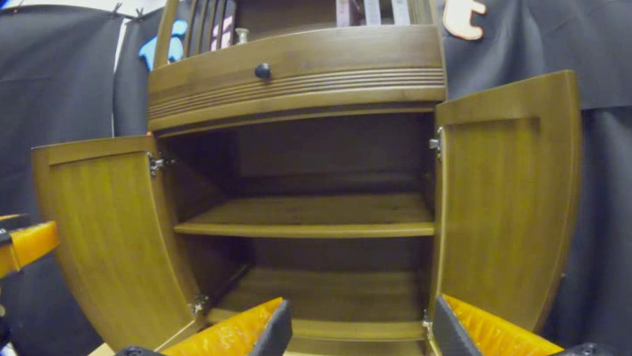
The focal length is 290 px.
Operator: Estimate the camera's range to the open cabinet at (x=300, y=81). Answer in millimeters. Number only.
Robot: 423
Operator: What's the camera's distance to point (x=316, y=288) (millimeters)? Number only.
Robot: 703
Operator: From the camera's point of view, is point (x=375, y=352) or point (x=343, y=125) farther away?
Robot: point (x=343, y=125)
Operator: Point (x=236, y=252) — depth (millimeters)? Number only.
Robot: 789
